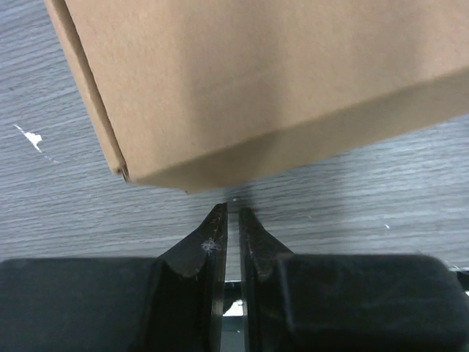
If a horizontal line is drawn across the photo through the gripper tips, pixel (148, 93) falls above it.
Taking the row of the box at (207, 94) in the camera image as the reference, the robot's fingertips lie below it.
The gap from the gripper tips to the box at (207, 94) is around 8 centimetres.
